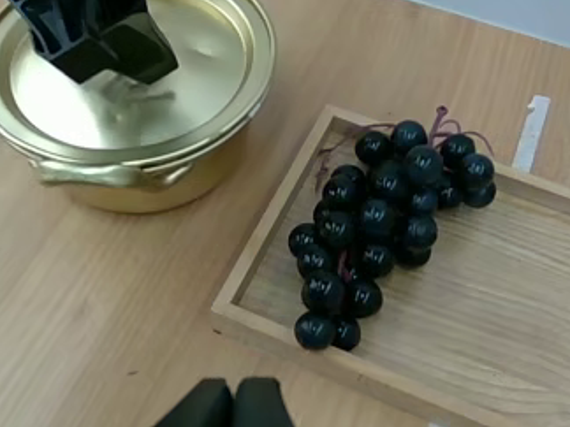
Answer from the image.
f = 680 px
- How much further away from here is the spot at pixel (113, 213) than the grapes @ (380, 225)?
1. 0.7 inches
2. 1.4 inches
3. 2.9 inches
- 3
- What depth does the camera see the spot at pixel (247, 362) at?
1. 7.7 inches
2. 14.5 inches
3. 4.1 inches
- 2
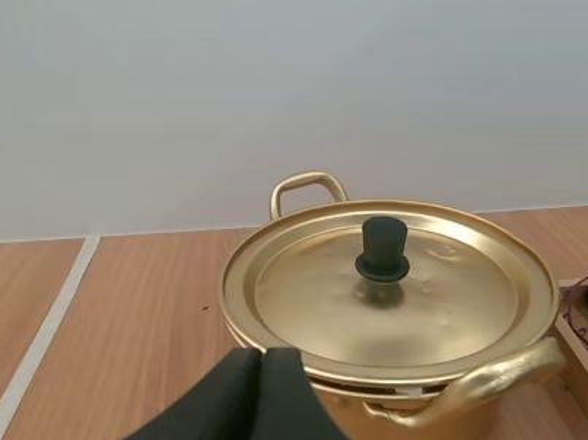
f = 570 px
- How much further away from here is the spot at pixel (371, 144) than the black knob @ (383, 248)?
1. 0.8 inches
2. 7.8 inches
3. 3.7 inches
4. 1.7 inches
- 2
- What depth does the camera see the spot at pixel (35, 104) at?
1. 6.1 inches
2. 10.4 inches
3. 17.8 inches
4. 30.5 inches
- 3
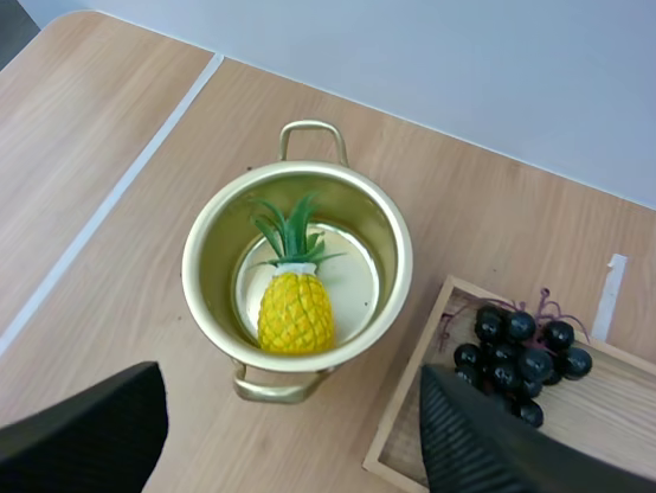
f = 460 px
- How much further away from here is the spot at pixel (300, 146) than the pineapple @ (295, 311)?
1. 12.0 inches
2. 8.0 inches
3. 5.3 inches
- 3
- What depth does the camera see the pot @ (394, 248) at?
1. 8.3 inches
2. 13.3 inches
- 2
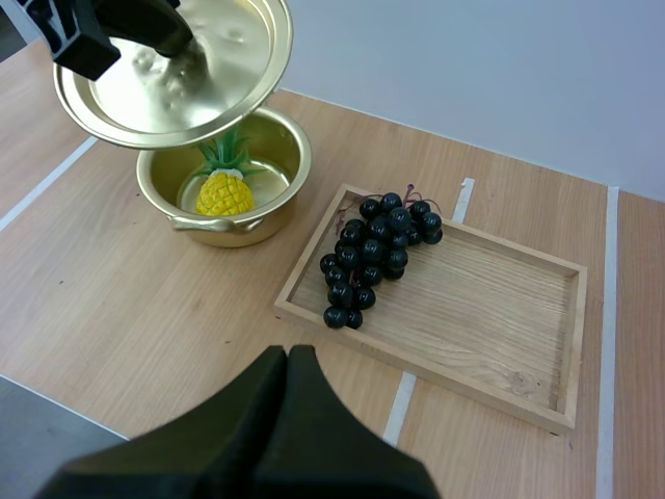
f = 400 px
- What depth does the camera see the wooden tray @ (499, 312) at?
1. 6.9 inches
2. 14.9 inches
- 2
